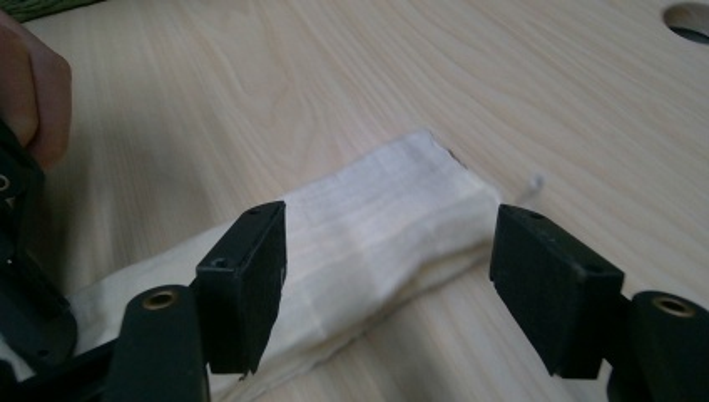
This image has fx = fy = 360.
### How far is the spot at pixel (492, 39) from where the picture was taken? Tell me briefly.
It's about 236 mm away.

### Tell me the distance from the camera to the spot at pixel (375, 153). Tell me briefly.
I'd say 192 mm.

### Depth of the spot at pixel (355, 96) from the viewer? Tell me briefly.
Maybe 214 mm.

